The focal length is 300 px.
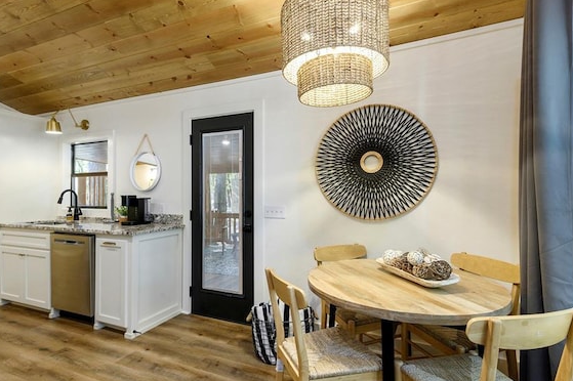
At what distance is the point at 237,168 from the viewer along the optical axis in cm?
294

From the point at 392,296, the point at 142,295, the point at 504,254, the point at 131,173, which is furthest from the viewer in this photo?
the point at 131,173

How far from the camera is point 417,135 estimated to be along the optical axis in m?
2.28

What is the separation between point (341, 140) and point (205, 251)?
1770mm

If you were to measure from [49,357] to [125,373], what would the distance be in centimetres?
71

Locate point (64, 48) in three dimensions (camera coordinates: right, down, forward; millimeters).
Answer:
(-2057, -1312, 2742)

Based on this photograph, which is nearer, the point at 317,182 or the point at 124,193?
the point at 317,182

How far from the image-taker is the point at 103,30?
2468 millimetres

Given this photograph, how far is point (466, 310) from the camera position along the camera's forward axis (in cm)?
119

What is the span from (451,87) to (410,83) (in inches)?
11.4

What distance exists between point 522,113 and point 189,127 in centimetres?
277

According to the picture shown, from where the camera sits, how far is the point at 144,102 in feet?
11.1

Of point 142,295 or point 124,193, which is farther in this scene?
point 124,193

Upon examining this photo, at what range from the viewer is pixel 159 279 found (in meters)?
2.89

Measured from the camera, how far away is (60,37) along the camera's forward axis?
261 centimetres

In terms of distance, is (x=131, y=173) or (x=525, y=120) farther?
(x=131, y=173)

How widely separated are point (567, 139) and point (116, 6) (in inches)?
114

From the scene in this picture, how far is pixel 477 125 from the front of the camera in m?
2.16

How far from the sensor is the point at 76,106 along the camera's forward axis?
12.4 feet

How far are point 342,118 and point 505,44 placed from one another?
3.98 feet

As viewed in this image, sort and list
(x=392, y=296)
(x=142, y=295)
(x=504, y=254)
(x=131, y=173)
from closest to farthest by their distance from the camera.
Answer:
(x=392, y=296) < (x=504, y=254) < (x=142, y=295) < (x=131, y=173)

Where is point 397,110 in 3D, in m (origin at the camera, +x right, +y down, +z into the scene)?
(0.87, -0.63, 2.34)

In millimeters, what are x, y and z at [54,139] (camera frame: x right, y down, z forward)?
(-3106, -680, 3971)
